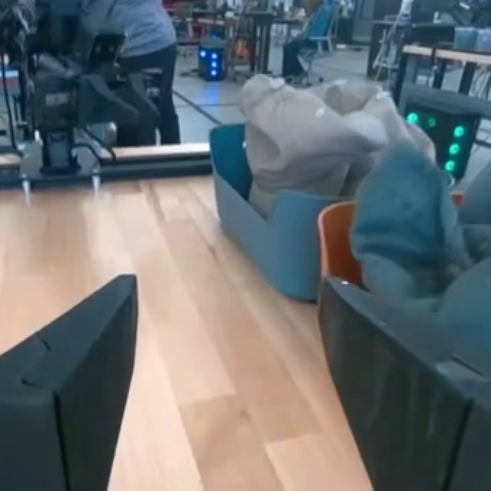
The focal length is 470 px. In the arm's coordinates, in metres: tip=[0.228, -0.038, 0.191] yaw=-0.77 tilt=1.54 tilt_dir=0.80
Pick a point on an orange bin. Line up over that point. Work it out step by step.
Orange bin: pixel (335, 217)
Where the gripper would land: below the picture
Offset right in the picture ≈ 0.109 m
Offset up in the picture ≈ 0.262 m
Picture right, in the arm's axes = (cos(yaw), sin(yaw)) = (cos(-0.77), sin(-0.77)) = (0.718, -0.696)
Picture up, in the arm's axes = (-sin(yaw), cos(yaw)) = (0.696, 0.718)
Move = offset right * picture right + offset up * picture up = 0.109 * (0.718, -0.696) + 0.262 * (0.696, 0.718) = (0.261, 0.112) m
Goal = tip + move = (0.228, -0.038) + (0.261, 0.112) = (0.489, 0.074) m
Distance to move = sqrt(0.261^2 + 0.112^2) = 0.284 m
Lined up to begin with (within 0.02 m)? 0.284 >= 0.02, so no
